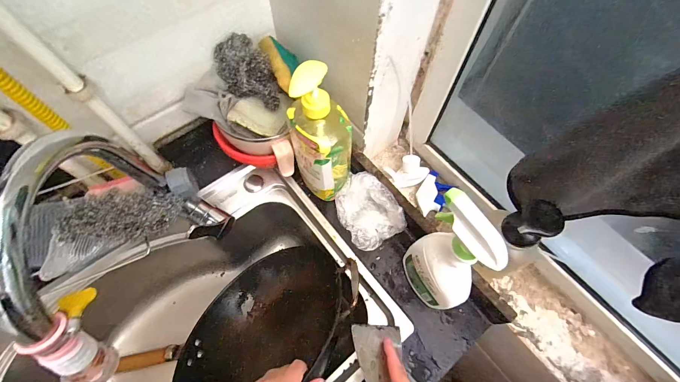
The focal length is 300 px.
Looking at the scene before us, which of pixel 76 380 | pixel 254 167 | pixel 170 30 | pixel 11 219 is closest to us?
pixel 11 219

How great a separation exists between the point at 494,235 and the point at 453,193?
0.055 meters

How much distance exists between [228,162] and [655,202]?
62.1cm

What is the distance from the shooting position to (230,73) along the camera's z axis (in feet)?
1.627

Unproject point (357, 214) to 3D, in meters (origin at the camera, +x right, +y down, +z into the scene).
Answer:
(0.031, 0.042, 0.542)

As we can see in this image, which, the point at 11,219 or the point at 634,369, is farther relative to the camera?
the point at 634,369

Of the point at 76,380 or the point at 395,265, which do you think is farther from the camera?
the point at 395,265

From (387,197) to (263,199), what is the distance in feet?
0.777

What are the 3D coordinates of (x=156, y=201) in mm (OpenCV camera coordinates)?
(-235, 14, 386)

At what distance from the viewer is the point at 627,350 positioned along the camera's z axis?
453 mm

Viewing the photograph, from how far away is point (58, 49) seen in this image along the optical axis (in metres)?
0.365

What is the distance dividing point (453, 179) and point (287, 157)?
1.009ft

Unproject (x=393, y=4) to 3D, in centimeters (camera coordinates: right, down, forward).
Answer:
(5.6, -19.5, 31.5)

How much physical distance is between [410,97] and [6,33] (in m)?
0.507

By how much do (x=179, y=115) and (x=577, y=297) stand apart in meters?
0.744

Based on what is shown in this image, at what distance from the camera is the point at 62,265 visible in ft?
1.131

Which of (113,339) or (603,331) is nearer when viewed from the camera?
(603,331)

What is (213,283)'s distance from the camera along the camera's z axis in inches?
27.18

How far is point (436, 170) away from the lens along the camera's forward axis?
57.6 cm

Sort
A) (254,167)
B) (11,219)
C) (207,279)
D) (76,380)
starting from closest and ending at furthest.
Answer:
(11,219) → (76,380) → (254,167) → (207,279)

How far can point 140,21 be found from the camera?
404mm

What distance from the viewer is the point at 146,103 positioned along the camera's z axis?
0.500m

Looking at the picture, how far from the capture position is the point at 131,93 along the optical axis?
1.552 ft
